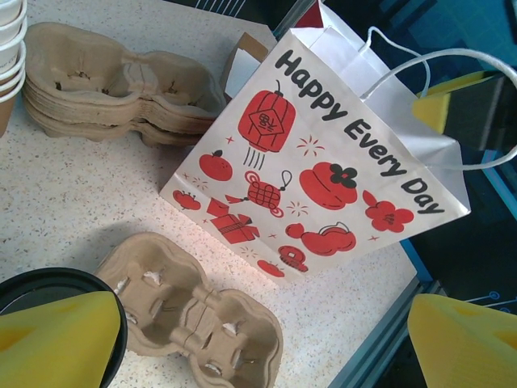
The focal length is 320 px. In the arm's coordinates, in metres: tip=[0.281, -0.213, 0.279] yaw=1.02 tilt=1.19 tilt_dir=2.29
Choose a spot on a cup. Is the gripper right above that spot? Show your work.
Cup: at (17, 22)
Where the gripper would land: (116, 363)
Gap right in the picture ≈ -0.129 m
Gap up in the picture ≈ 0.184 m
Picture right, in the arm's axes = (cos(yaw), sin(yaw)) = (cos(1.02), sin(1.02)) = (0.523, 0.852)
Picture up, in the arm's axes = (-sin(yaw), cos(yaw)) = (-0.852, 0.523)
Move = gap right · picture right + gap up · picture up = -0.129 · (0.523, 0.852) + 0.184 · (-0.852, 0.523) = (-0.224, -0.014) m
New position = tip + move = (0.281, -0.213) + (-0.224, -0.014) = (0.057, -0.227) m
Length of the move = √((-0.224)² + (-0.014)²) = 0.224 m
Lined up (within 0.02 m)? 0.224 ≥ 0.02, so no
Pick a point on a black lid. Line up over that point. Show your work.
Black lid: at (36, 287)
Where the gripper would land: (116, 363)
Gap right in the picture ≈ -0.059 m
Gap up in the picture ≈ 0.034 m
Picture right, in the arm's axes = (cos(yaw), sin(yaw)) = (cos(1.02), sin(1.02)) = (0.523, 0.852)
Picture up, in the arm's axes = (-sin(yaw), cos(yaw)) = (-0.852, 0.523)
Move = gap right · picture right + gap up · picture up = -0.059 · (0.523, 0.852) + 0.034 · (-0.852, 0.523) = (-0.060, -0.032) m
New position = tip + move = (0.281, -0.213) + (-0.060, -0.032) = (0.221, -0.245) m
Length of the move = √((-0.060)² + (-0.032)²) = 0.068 m
Lined up to begin with (within 0.02 m)? 0.068 ≥ 0.02, so no
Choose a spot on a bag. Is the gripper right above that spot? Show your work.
Bag: at (309, 177)
Where the gripper would land: (116, 363)
Gap right in the picture ≈ 0.116 m
Gap up in the picture ≈ 0.159 m
Picture right, in the arm's axes = (cos(yaw), sin(yaw)) = (cos(1.02), sin(1.02)) = (0.523, 0.852)
Picture up, in the arm's axes = (-sin(yaw), cos(yaw)) = (-0.852, 0.523)
Move = gap right · picture right + gap up · picture up = 0.116 · (0.523, 0.852) + 0.159 · (-0.852, 0.523) = (-0.075, 0.182) m
New position = tip + move = (0.281, -0.213) + (-0.075, 0.182) = (0.206, -0.031) m
Length of the move = √((-0.075)² + 0.182²) = 0.197 m
Lined up (within 0.02 m)? 0.197 ≥ 0.02, so no
